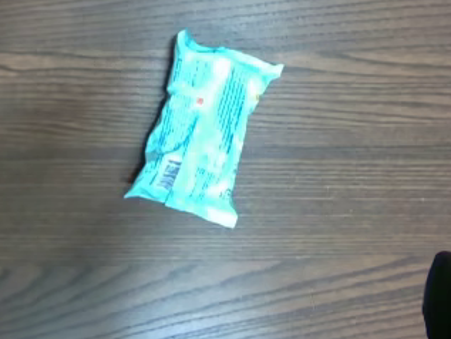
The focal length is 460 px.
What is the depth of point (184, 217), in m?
0.359
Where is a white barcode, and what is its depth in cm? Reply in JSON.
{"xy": [171, 168], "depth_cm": 33.0}
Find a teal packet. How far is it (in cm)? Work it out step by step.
Location: (219, 81)
Edge pixels: (180, 209), (232, 50)
Apparent span = √((232 - 180)² + (209 - 50)²) = 167 px
True span ≈ 12.1 cm
Depth = focal length · true span / apparent span = 460 · 12.1 / 167 = 33.3 cm
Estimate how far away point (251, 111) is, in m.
0.328
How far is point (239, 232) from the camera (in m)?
0.362
